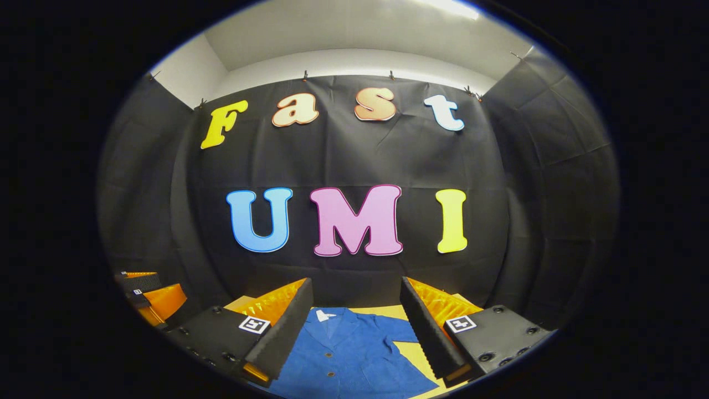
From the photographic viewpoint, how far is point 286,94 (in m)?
0.788

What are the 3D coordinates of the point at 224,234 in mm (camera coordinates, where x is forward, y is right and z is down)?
(703, -658, 175)

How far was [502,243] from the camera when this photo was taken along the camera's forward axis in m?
0.681

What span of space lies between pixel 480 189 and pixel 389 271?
0.629 m

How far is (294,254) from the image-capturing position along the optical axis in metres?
0.710

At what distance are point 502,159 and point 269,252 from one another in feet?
4.411

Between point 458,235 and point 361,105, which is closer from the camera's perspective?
point 458,235

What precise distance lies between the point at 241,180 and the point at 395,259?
0.816m

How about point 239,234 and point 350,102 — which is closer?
point 239,234

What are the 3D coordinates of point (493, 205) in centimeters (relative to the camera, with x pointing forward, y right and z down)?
(70.9, 70.4, 0.8)

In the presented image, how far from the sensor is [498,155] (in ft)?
2.441

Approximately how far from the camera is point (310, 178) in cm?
74.0

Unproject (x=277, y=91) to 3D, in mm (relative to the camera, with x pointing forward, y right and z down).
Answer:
(789, -468, -763)

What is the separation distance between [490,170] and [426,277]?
0.701 metres

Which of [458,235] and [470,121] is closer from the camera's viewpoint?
[458,235]

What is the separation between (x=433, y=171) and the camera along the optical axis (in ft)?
2.432

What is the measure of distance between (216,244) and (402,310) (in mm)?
982

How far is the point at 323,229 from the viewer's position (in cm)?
71.6

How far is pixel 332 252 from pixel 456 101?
1.228m

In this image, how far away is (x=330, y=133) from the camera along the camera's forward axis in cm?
75.2

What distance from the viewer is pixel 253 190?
0.721m
